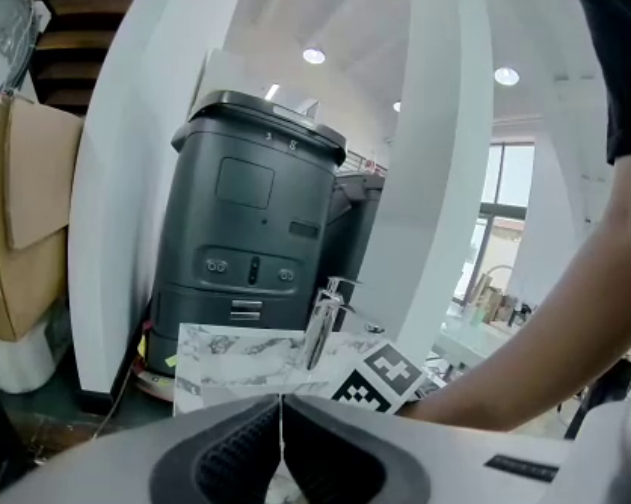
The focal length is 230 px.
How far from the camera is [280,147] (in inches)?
25.89

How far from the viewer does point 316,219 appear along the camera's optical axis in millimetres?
777

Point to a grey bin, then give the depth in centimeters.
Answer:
(257, 228), 66.5 centimeters

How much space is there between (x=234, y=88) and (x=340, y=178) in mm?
1128

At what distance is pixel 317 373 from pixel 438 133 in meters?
0.686

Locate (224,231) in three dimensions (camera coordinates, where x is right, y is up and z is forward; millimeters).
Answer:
(-257, 63, 617)

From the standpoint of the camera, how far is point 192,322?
1.981 feet

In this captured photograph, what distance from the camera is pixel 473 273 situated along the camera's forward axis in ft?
16.600

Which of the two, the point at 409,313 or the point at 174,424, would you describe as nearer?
the point at 174,424

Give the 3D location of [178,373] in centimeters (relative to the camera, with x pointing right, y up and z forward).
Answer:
(-15.7, -14.1, 21.2)

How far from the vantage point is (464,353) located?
660mm

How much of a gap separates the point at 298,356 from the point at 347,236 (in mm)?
800

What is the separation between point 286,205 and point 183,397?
601 mm

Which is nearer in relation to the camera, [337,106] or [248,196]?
[248,196]

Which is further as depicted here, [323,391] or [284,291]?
[284,291]

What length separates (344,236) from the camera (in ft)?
3.675

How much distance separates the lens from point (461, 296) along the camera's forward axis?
513.1 centimetres

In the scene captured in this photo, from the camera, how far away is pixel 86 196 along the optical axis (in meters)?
0.370
